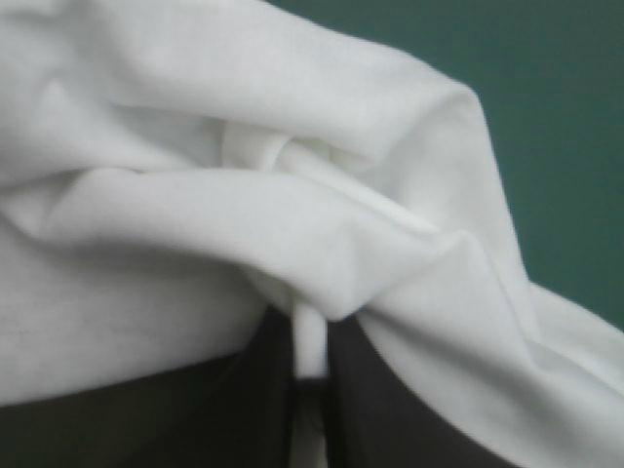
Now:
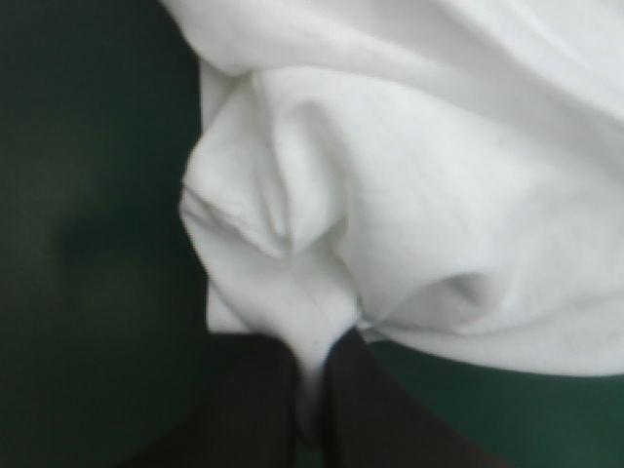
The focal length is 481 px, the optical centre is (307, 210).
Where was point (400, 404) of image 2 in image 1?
on the gripper
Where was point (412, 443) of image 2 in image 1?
on the gripper
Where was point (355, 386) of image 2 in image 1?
on the gripper
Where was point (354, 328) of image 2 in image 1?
on the gripper
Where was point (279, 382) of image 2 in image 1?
on the gripper
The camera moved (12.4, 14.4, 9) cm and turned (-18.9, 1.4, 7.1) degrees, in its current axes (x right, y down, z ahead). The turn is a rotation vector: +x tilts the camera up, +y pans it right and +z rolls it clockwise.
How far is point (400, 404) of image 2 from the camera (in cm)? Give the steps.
Match in image 1: it moves with the camera, so can't triangulate
Depth by eye ≈ 7.4 cm
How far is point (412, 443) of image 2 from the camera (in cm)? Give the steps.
Match in image 1: it moves with the camera, so can't triangulate
Depth by eye ≈ 6.3 cm
